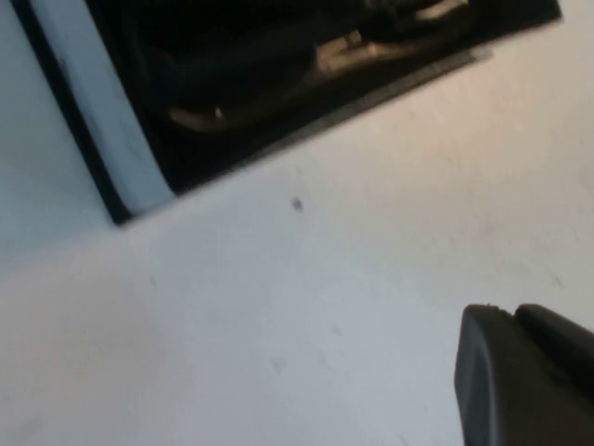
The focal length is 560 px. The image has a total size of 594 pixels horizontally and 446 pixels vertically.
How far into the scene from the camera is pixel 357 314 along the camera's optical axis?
19.0cm

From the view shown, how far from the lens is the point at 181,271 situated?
0.158m

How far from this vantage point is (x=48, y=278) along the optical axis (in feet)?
0.460

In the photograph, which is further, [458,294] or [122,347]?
[458,294]

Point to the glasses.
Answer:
[344, 52]

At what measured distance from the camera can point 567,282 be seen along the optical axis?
0.251 m

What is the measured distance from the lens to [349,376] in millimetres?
186

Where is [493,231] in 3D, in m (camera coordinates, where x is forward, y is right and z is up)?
(0.228, 0.080, 0.002)

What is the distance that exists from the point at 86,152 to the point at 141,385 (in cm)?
6.3

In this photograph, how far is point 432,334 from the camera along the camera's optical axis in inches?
8.16

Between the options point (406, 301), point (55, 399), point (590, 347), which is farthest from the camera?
point (406, 301)

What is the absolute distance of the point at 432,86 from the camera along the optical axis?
0.703 feet

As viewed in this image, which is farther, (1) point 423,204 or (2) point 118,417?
(1) point 423,204

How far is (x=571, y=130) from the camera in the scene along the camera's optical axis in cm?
25.9

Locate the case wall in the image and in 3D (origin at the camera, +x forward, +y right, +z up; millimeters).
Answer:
[103, 120], at (136, -45, 28)

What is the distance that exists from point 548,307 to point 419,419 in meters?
0.084

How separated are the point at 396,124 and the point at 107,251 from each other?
11.2 cm

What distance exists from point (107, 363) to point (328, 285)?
0.072 metres

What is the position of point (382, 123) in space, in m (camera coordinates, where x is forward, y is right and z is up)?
(0.200, 0.032, 0.040)
